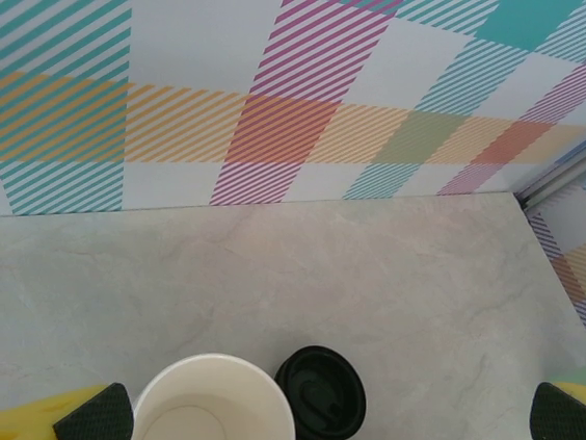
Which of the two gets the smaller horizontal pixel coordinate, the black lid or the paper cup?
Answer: The paper cup
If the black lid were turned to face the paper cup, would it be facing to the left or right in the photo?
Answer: Left
